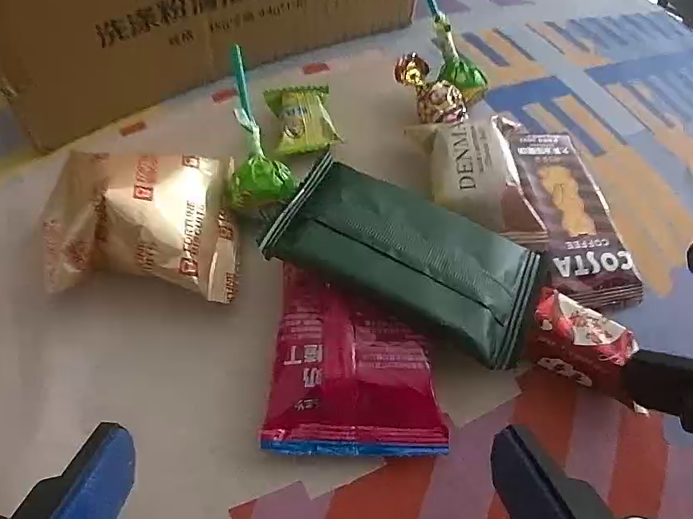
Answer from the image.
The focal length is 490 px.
<question>Should I advise someone starting from the beige bun packet at pixel <133, 215> to search to the right in the image for the dark green pouch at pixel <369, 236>?</question>
<answer>Yes.</answer>
<question>Does the beige bun packet at pixel <133, 215> fall inside the left half of the frame?</question>
<answer>Yes.</answer>
